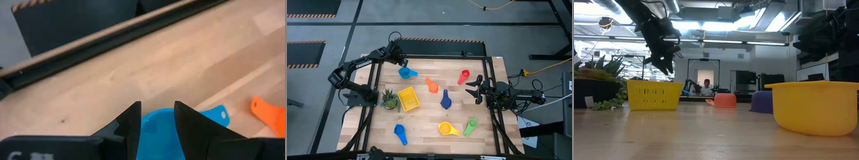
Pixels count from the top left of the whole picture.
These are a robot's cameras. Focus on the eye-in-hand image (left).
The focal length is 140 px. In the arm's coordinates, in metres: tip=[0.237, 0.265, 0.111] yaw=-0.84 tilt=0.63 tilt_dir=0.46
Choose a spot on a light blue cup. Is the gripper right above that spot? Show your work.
Light blue cup: at (160, 133)
Going straight down, the gripper lands at: (136, 113)
Offset right in the picture ≈ 0.037 m
Offset up in the picture ≈ -0.029 m
Picture right, in the arm's axes = (cos(yaw), sin(yaw)) = (cos(-0.84), sin(-0.84)) = (0.667, -0.745)
Picture up, in the arm's axes = (-sin(yaw), cos(yaw)) = (0.745, 0.667)
Move = offset right × picture right + offset up × picture up = 0.037 × (0.667, -0.745) + (-0.029) × (0.745, 0.667) = (0.003, -0.047) m
Goal = tip + move = (0.237, 0.265) + (0.003, -0.047) = (0.240, 0.218) m
Distance to move = √(0.003² + (-0.047)²) = 0.047 m
Lined up (within 0.02 m)? 0.047 ≥ 0.02, so no
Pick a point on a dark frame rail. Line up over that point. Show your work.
Dark frame rail: at (111, 38)
Going straight down, the gripper lands at: (136, 113)
Offset right in the picture ≈ -0.042 m
Offset up in the picture ≈ 0.112 m
Picture right, in the arm's axes = (cos(yaw), sin(yaw)) = (cos(-0.84), sin(-0.84)) = (0.667, -0.745)
Picture up, in the arm's axes = (-sin(yaw), cos(yaw)) = (0.745, 0.667)
Move = offset right × picture right + offset up × picture up = -0.042 × (0.667, -0.745) + 0.112 × (0.745, 0.667) = (0.055, 0.106) m
Goal = tip + move = (0.237, 0.265) + (0.055, 0.106) = (0.292, 0.371) m
Distance to move = √(0.055² + 0.106²) = 0.119 m
Already lined up (within 0.02 m)? 0.119 ≥ 0.02, so no
